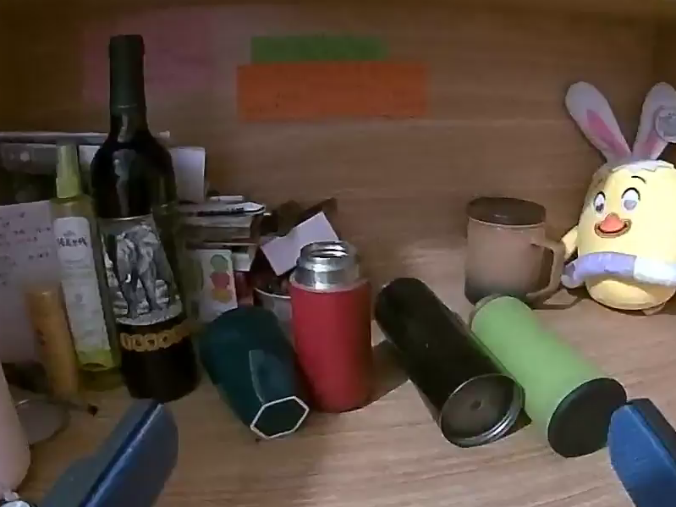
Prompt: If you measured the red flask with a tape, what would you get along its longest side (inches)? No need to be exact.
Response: 5

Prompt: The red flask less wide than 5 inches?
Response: Yep.

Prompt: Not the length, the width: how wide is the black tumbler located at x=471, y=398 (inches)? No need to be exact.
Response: 2

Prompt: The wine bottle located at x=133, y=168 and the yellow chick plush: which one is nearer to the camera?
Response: wine bottle

